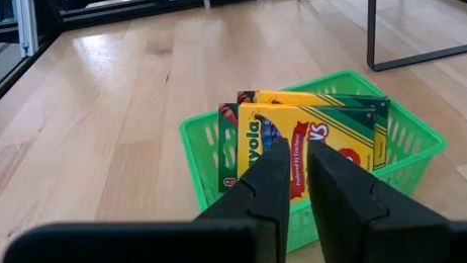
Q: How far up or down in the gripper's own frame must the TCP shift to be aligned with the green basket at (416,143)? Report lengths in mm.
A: 49 down
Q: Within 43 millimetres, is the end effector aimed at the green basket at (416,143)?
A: nope
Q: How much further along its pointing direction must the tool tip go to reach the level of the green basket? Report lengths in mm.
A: 98
